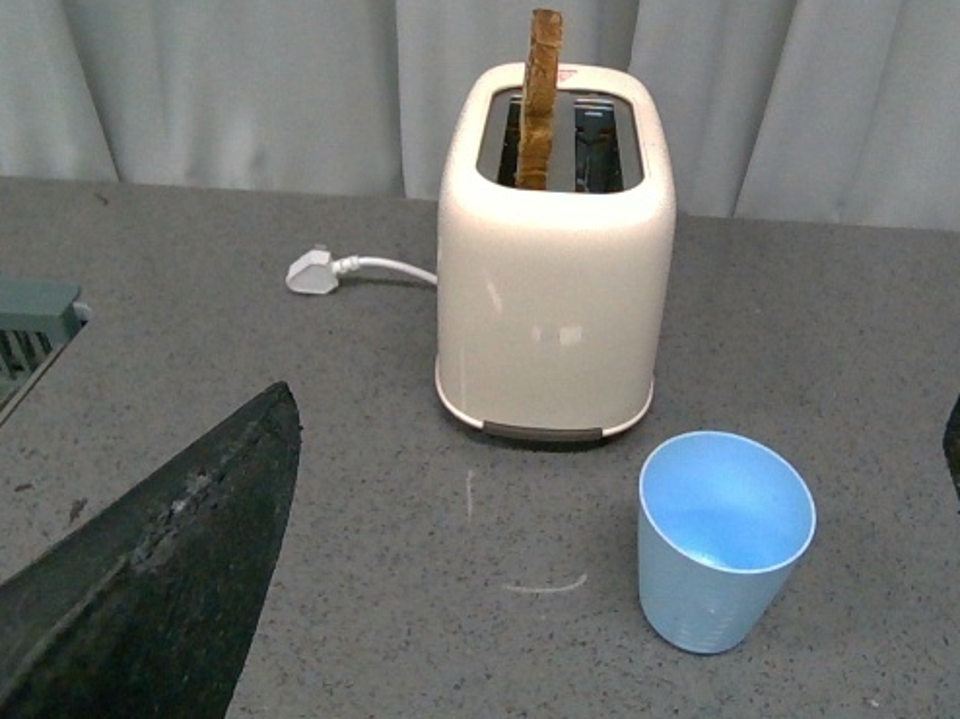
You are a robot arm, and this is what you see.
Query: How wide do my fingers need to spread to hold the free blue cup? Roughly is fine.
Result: ~3 inches.
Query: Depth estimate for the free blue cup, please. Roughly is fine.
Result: ~16 inches.
